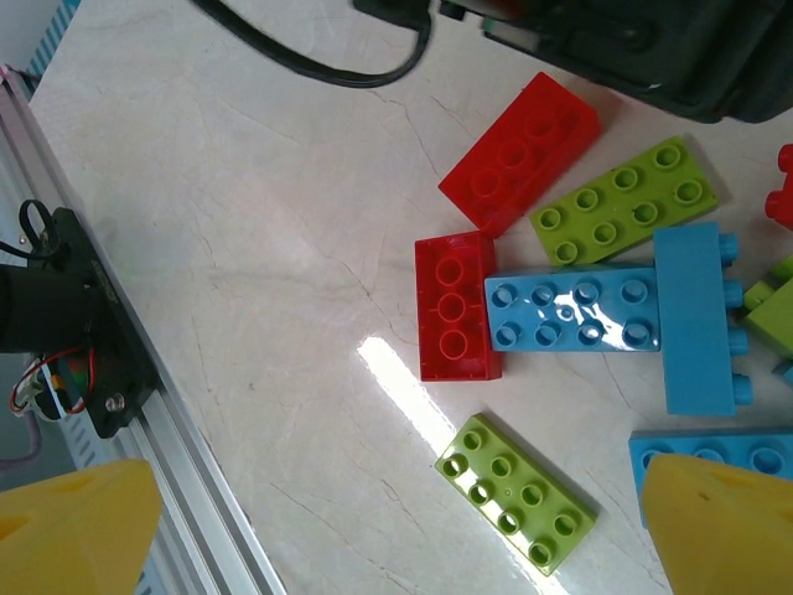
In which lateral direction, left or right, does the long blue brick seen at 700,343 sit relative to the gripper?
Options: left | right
right
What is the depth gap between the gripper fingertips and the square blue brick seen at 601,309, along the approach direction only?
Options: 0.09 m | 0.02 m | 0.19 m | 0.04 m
0.09 m
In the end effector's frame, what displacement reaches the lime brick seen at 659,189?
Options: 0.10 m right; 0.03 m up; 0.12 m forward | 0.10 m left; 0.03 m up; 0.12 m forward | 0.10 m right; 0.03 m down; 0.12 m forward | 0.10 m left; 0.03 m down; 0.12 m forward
0.10 m right; 0.03 m up; 0.12 m forward
